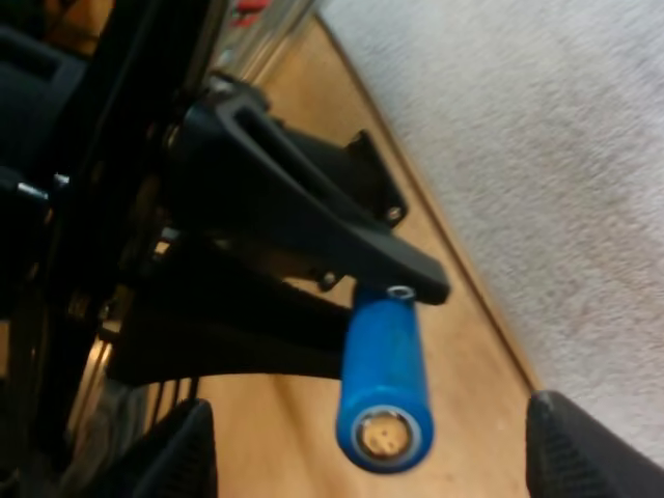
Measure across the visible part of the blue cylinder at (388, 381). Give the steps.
True span ~ 1.7 cm
Edge pixels: (341, 377), (426, 385)
Span in the image = sqrt((426 - 341)**2 + (385 - 377)**2) = 85 px
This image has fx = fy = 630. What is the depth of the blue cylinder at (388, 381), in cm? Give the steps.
Depth = focal length * true span / span in the image = 630 * 1.7 / 85 = 12.6 cm
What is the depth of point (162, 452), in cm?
9.2
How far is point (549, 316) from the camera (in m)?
0.316
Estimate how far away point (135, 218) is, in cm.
14.9
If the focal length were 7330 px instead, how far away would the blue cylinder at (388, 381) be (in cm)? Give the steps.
Depth = focal length * true span / span in the image = 7330 * 1.7 / 85 = 146.6 cm
